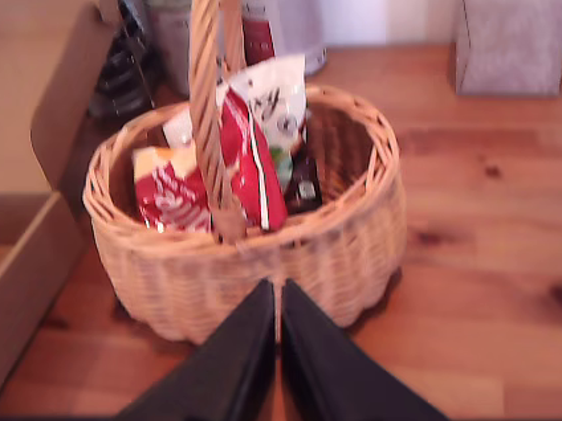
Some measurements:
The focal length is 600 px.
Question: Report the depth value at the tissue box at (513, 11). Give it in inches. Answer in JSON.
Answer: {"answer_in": 21.5}

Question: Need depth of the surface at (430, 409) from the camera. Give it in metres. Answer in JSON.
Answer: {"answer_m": 0.082}

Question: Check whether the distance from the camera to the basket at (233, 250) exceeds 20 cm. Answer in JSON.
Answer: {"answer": true}

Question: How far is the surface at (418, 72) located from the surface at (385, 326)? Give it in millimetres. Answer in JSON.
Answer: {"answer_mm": 357}

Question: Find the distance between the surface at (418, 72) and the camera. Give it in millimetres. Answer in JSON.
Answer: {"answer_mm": 678}

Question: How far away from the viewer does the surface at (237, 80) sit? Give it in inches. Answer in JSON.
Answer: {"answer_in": 17.4}

